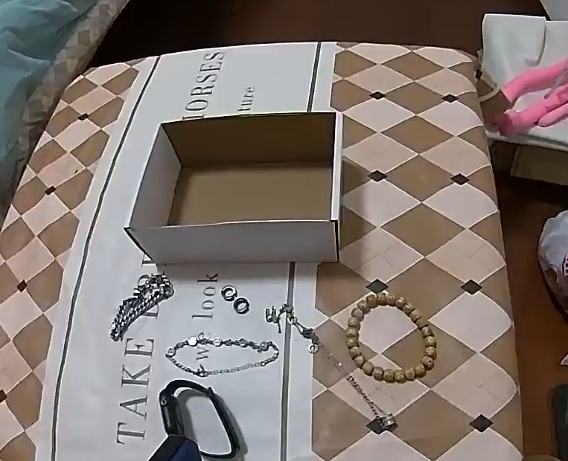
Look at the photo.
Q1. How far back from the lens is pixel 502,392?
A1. 33 centimeters

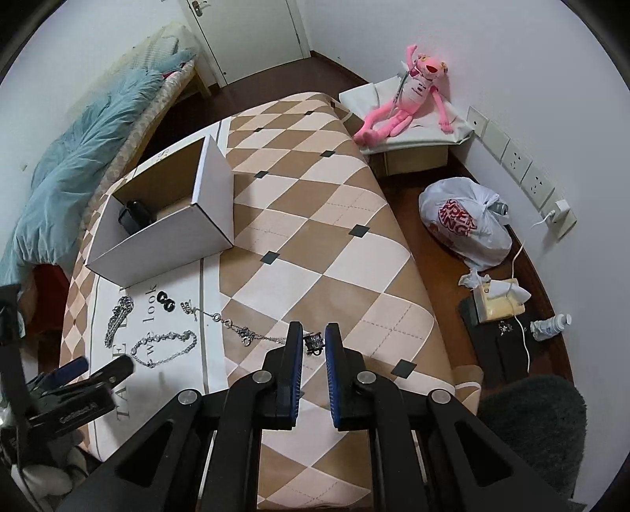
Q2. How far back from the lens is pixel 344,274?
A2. 20 centimeters

